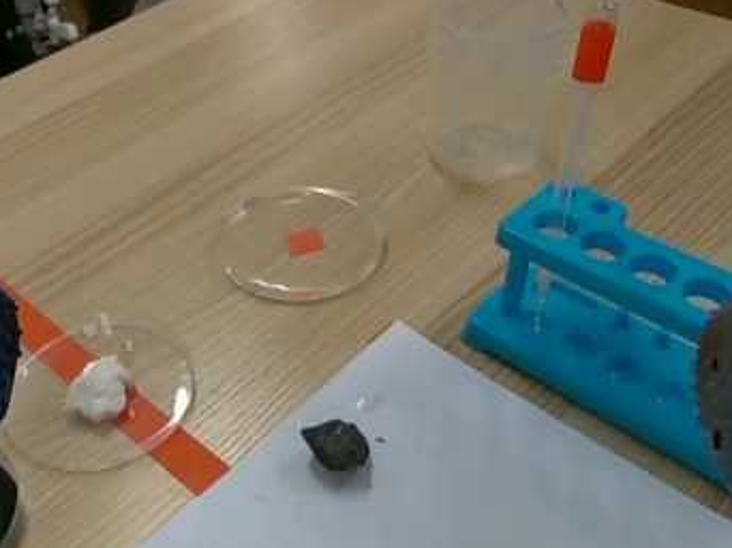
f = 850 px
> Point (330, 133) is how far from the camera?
From the viewpoint of this photo, point (330, 133) is 55.1 cm away.
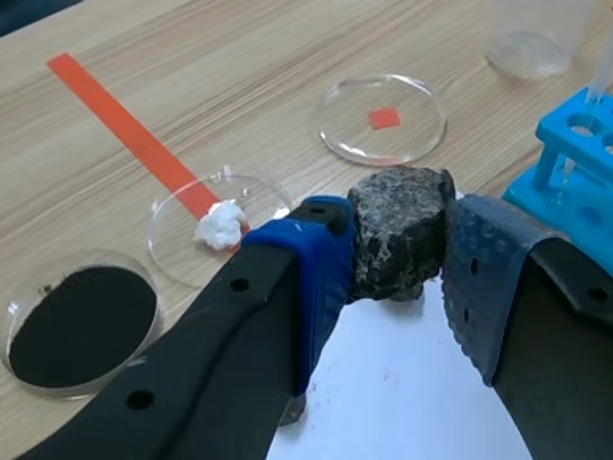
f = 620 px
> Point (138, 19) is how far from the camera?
From the viewpoint of this photo, point (138, 19) is 54.0 cm away.
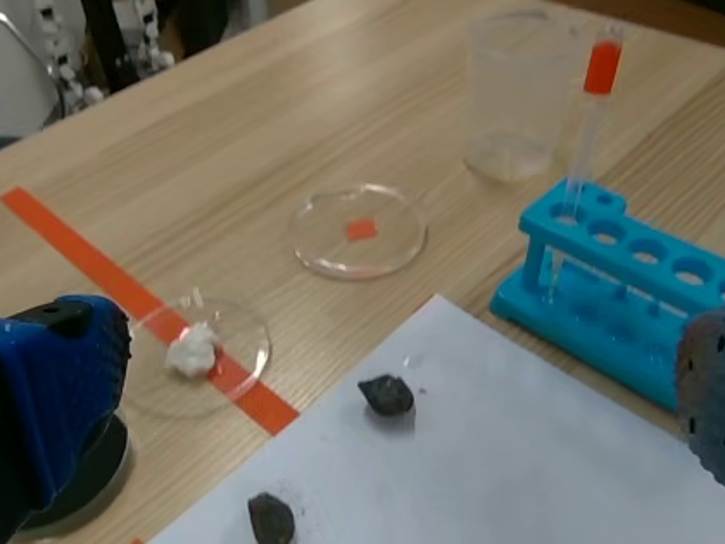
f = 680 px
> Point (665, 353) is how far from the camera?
From the viewpoint of this photo, point (665, 353) is 35.8 cm away.
